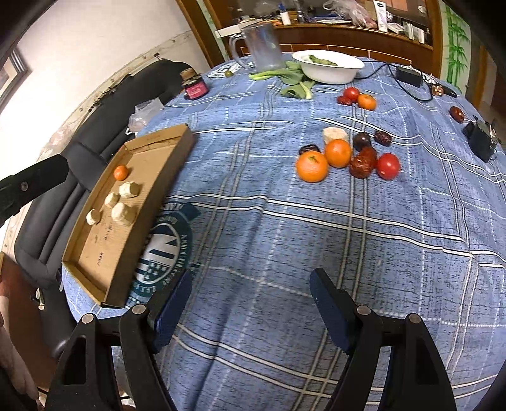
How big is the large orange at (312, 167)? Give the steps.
Actual size ≈ 3.4 cm
Edge pixels: (305, 152), (319, 182)
Size in the image = sqrt((319 - 305)^2 + (182 - 152)^2) = 33 px
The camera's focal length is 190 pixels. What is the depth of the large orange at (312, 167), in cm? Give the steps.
Distance = focal length * actual size / size in the image = 190 * 3.4 / 33 = 19.6 cm
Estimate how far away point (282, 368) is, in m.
0.125
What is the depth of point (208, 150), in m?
0.285
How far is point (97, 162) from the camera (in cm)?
82.7
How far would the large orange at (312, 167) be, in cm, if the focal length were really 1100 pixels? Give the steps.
Distance = focal length * actual size / size in the image = 1100 * 3.4 / 33 = 113.3 cm
